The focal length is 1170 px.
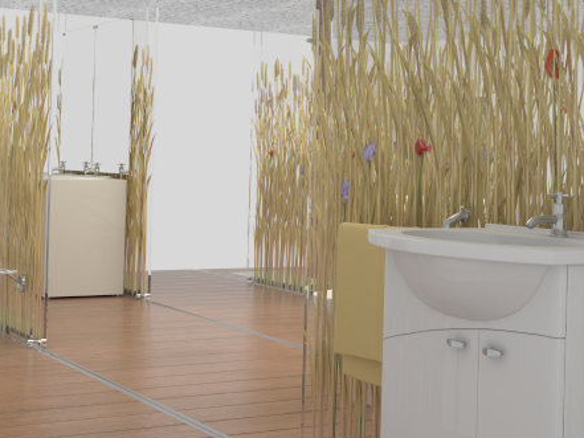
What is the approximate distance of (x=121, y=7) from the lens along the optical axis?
8.19 m

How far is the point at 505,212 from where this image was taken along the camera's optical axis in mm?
2770

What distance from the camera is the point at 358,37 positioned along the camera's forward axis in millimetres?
3312

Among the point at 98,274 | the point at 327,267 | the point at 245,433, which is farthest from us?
the point at 98,274

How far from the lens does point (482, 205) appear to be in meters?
2.84

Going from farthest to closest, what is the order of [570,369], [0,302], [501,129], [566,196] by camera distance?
[0,302], [501,129], [566,196], [570,369]

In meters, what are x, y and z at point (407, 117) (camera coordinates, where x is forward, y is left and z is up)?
(3.11, -0.31, 0.27)

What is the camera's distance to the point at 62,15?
926cm

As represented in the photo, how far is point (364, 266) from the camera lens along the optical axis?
308 cm

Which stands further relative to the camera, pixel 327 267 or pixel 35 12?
pixel 35 12

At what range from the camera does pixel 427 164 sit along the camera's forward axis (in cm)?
304

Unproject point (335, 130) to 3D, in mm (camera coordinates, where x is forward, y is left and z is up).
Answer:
(3418, -128, 260)

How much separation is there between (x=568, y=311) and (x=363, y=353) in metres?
0.98

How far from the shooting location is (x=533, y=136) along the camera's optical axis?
2.68 metres

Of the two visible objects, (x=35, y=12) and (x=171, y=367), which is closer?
(x=171, y=367)

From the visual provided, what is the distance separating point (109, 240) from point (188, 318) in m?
1.18

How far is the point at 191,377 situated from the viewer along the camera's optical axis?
5224 millimetres

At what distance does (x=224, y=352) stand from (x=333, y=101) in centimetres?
272

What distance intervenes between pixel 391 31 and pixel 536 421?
1310mm

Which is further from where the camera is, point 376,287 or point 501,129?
point 376,287

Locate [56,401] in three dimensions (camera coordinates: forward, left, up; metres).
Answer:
(4.66, 0.92, -0.71)

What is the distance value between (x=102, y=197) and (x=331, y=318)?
4.76 m

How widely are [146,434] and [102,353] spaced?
1.68m
